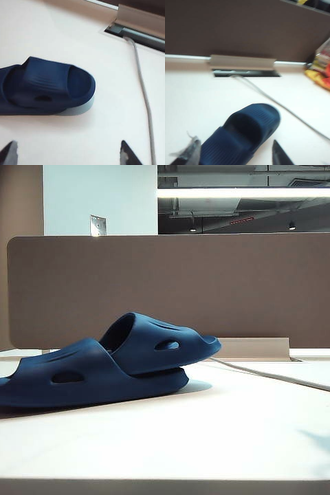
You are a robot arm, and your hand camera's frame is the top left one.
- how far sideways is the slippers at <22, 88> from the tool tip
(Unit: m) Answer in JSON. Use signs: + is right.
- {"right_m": -0.131}
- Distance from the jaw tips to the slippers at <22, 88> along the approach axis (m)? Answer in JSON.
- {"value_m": 0.285}
